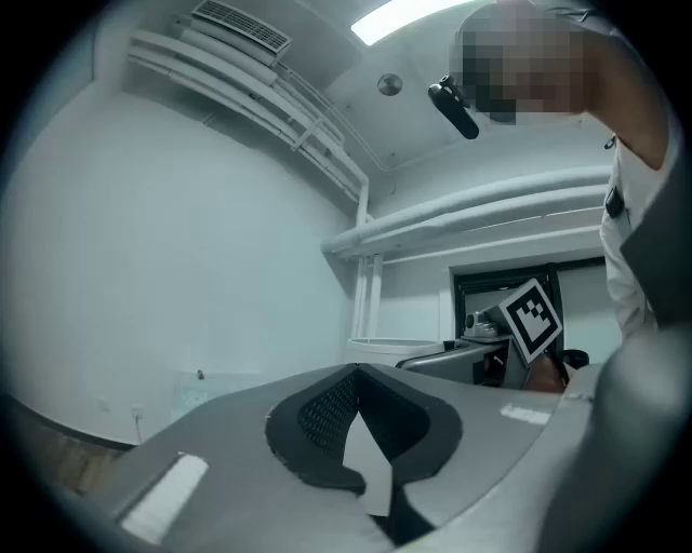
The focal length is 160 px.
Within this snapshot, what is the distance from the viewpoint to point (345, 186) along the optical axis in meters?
1.67

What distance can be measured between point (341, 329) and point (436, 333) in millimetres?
951

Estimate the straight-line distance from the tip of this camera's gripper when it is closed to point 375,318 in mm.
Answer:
1279

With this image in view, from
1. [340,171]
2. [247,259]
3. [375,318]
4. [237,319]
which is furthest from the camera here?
[340,171]

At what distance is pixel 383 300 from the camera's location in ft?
4.87

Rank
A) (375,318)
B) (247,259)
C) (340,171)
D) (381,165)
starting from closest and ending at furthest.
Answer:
(247,259) → (375,318) → (340,171) → (381,165)

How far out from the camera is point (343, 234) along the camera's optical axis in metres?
1.47

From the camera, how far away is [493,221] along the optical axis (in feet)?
2.57

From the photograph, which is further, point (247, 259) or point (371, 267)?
point (371, 267)

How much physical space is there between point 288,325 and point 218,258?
74.5 cm

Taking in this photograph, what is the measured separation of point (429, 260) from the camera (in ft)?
4.31

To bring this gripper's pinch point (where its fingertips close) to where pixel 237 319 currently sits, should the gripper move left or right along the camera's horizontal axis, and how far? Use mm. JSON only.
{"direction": "left", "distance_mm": 788}

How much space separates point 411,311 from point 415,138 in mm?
1908

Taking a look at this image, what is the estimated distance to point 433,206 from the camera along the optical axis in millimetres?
902

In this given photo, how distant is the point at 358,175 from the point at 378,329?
1.54 m

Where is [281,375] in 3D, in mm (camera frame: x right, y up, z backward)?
(-534, -803, -1159)

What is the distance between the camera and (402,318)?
1.32 meters

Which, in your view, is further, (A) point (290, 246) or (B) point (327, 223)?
(B) point (327, 223)

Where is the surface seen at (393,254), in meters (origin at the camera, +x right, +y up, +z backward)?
(0.453, 0.226, -1.571)

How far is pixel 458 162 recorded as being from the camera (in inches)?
49.21

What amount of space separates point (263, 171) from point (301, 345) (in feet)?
5.40

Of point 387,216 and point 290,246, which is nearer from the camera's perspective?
point 387,216

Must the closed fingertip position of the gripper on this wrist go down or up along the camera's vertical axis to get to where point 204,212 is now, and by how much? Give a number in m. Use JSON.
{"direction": "up", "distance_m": 0.525}

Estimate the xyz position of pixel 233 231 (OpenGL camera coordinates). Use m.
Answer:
(-0.864, 0.345, -1.063)

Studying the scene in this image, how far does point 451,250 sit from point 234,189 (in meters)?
1.86

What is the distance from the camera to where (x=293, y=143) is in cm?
120.7

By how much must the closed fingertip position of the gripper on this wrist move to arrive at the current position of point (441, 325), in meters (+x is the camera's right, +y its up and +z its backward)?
(0.702, -0.313, -0.991)
